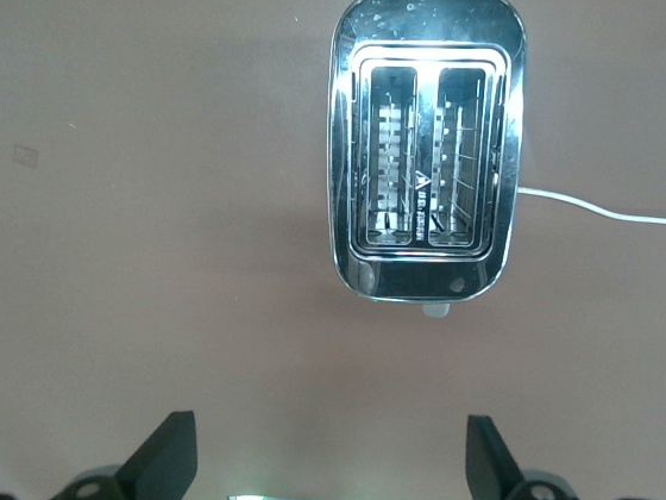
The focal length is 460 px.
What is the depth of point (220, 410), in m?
0.638
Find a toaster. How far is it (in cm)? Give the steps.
Pixel: (428, 149)
Edges: (328, 141), (520, 148)
Apparent size = √((520 − 328)² + (148 − 141)²) = 192 px
Physical size ≈ 15.2 cm
Depth = focal length × physical size ÷ apparent size = 460 × 15.2 ÷ 192 = 36.4 cm
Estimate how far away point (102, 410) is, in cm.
64.4
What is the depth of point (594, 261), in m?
0.569
